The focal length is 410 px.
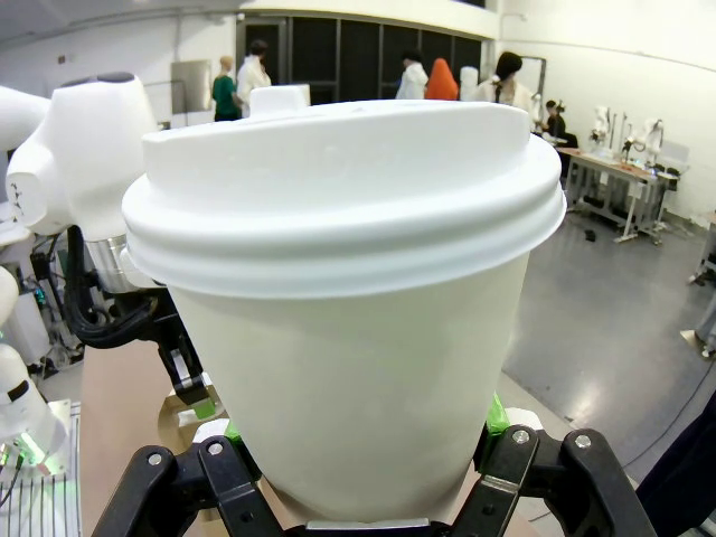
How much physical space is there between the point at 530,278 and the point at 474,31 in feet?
18.217

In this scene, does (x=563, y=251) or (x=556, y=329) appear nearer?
(x=556, y=329)

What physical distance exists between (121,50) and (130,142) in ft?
20.422

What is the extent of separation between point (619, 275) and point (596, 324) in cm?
106.4

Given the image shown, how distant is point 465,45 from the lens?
663.2cm

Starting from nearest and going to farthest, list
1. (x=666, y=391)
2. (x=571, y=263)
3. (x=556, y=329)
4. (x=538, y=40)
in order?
(x=666, y=391) < (x=556, y=329) < (x=571, y=263) < (x=538, y=40)

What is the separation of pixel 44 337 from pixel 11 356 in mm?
1708

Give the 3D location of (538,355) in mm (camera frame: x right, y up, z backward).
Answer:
(1125, -478, -2328)

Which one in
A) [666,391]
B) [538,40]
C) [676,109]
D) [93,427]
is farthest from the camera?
[538,40]

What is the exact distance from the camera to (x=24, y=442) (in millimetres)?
582

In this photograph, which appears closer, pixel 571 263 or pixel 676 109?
pixel 571 263

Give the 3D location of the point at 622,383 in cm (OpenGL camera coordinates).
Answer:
(160.0, -63.3, -203.6)

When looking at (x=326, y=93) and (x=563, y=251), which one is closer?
(x=563, y=251)

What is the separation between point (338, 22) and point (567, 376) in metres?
6.021

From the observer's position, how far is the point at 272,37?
5.395m

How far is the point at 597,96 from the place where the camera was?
4924 millimetres

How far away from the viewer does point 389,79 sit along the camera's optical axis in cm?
639.0

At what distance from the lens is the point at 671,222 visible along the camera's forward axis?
4.905 m

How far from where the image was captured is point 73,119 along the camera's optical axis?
22.6cm

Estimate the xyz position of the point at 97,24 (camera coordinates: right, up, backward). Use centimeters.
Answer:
(-365.5, 358.4, -408.4)

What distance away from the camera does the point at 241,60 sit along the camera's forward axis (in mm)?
5493

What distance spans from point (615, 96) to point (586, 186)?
1.491 metres

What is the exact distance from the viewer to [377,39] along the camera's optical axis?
236.57 inches
